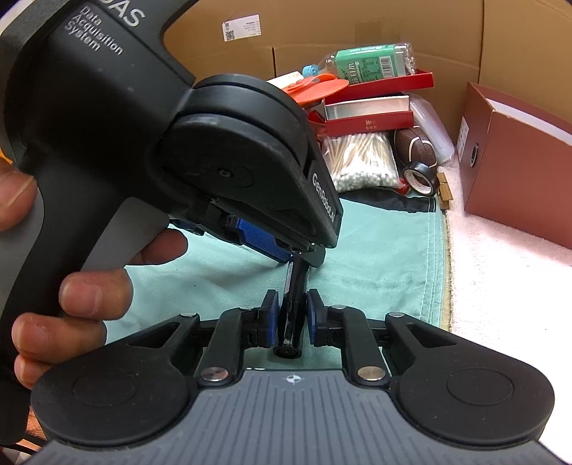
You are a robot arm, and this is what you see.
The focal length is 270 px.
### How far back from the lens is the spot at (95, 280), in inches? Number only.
2.6

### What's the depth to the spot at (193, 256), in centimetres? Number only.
20.2

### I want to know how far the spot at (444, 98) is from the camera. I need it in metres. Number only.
0.317

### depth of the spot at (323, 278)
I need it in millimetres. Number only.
183

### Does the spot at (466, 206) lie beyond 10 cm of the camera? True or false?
true

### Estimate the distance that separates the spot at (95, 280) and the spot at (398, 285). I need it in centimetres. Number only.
16.8

